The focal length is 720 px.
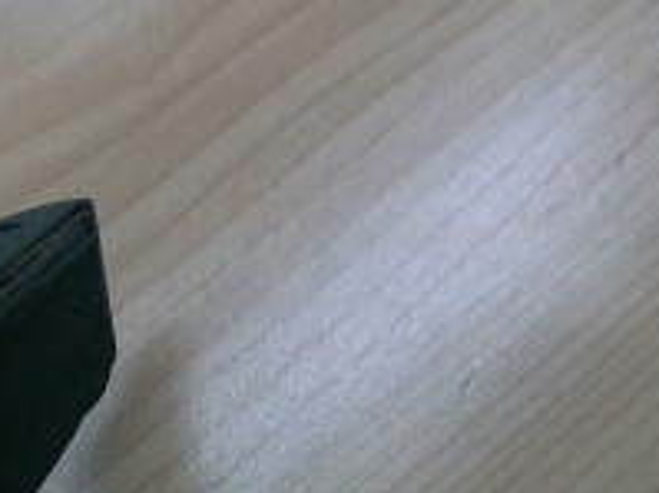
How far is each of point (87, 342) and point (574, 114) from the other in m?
0.091

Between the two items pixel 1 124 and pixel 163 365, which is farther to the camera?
pixel 1 124

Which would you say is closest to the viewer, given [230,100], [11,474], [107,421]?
[11,474]

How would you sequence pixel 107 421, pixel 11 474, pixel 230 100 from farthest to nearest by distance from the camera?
1. pixel 230 100
2. pixel 107 421
3. pixel 11 474

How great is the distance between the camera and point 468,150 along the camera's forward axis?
0.127 m

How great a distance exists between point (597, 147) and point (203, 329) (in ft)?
0.248

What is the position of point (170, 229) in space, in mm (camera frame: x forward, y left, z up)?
(123, 26, 3)

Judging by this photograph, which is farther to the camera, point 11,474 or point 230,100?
point 230,100

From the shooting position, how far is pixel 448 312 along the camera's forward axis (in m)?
0.114

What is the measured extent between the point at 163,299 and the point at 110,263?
11mm

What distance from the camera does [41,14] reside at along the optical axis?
14.5 cm

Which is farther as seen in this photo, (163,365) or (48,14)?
(48,14)

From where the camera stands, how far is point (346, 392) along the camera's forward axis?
4.33 inches

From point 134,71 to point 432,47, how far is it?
5.6 centimetres

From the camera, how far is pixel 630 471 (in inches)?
4.00

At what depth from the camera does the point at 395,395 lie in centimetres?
10.9

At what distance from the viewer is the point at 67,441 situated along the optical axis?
86 millimetres

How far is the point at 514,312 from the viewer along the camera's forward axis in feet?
0.371

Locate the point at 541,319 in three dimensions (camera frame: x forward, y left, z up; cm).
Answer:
(11.3, -3.4, -1.2)

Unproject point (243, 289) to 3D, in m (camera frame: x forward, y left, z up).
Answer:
(0.118, 0.013, -0.007)

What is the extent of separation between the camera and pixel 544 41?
5.39 inches

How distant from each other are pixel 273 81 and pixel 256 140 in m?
0.013

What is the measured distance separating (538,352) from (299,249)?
42 millimetres
